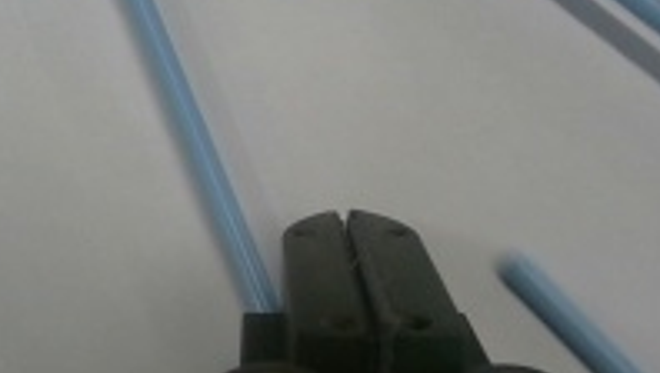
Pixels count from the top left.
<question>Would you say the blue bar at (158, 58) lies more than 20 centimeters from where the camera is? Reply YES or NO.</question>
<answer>NO</answer>
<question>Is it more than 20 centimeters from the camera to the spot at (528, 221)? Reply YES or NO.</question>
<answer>NO</answer>
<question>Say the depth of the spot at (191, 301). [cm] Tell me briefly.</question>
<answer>The spot at (191, 301) has a depth from the camera of 11.8 centimeters.</answer>
